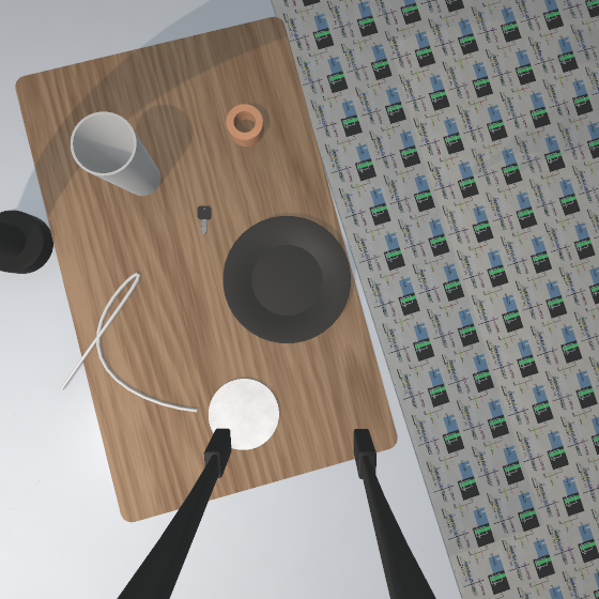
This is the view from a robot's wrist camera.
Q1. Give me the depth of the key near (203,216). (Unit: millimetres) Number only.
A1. 460

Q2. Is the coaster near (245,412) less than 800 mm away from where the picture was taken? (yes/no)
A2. yes

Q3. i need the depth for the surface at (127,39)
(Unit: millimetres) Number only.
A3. 472

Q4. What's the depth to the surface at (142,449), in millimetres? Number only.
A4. 450

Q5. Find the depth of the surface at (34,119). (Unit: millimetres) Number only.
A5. 463

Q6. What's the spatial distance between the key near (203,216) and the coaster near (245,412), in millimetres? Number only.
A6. 297

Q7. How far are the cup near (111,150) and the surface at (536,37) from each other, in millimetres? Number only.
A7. 1870

